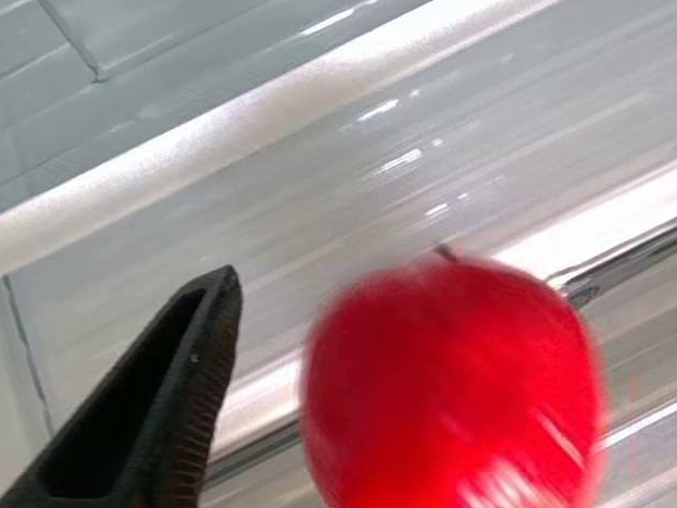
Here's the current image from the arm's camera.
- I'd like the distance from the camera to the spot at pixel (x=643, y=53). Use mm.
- 262 mm
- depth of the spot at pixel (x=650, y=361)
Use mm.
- 273 mm
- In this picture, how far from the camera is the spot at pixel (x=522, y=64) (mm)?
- 266 mm
